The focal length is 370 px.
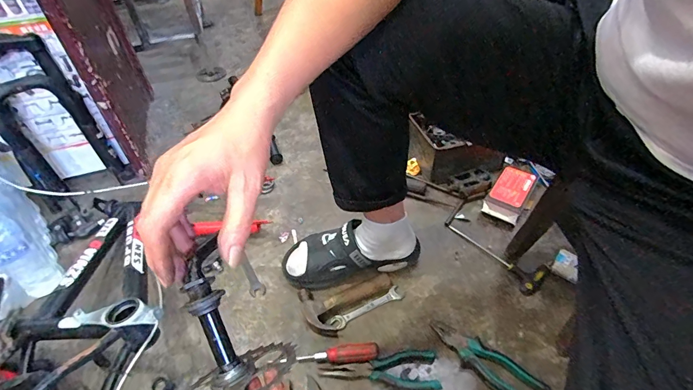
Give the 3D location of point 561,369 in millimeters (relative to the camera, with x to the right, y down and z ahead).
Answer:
(347, 282, 595)

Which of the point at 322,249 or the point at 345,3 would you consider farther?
the point at 322,249

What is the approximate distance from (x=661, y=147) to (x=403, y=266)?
1.555 feet

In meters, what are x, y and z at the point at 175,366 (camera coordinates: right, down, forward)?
(-0.292, 0.292, 0.629)

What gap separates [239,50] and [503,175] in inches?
50.66

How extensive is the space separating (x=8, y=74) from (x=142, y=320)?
24.27 inches

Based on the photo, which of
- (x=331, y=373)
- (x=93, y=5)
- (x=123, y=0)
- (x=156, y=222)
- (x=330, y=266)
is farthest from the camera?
(x=123, y=0)

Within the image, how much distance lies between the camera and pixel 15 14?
68.8 centimetres

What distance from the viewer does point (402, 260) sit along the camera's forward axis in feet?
2.38

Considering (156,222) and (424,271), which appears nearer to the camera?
(156,222)

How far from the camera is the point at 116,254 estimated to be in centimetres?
78.3

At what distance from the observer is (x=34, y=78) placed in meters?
0.70

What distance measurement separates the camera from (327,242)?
0.71 m

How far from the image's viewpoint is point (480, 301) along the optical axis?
2.300 ft

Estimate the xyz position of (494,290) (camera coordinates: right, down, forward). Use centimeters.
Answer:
(28.6, 18.5, 71.3)

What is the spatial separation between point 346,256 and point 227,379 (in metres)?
0.39

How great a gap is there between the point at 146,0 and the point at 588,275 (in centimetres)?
205.3

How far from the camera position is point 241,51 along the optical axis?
163.8 centimetres

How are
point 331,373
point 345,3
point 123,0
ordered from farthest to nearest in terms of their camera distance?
1. point 123,0
2. point 331,373
3. point 345,3

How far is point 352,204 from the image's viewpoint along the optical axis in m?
0.60

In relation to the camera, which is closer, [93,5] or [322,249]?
[322,249]

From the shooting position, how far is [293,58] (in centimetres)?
32.0

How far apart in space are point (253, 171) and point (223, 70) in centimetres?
125.2
